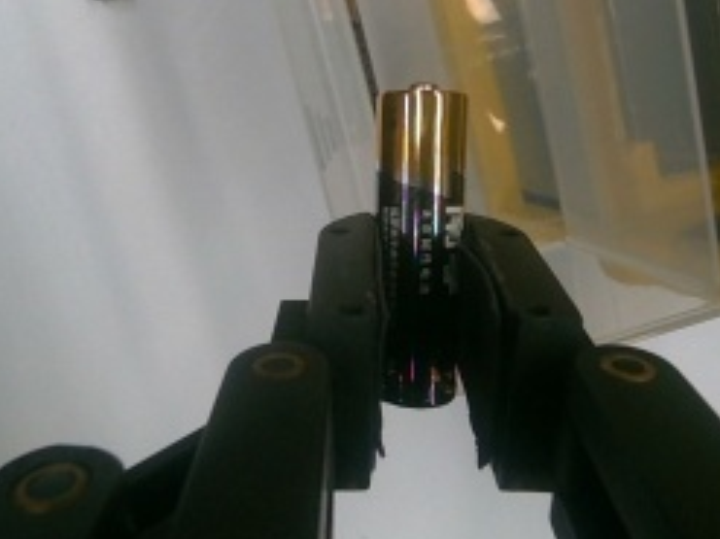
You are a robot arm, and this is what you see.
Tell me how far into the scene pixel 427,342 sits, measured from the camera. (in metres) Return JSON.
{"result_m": 0.108}
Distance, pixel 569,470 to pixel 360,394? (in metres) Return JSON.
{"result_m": 0.027}
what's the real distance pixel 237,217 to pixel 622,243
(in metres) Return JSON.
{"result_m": 0.180}
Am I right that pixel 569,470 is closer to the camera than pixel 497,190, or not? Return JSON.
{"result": true}
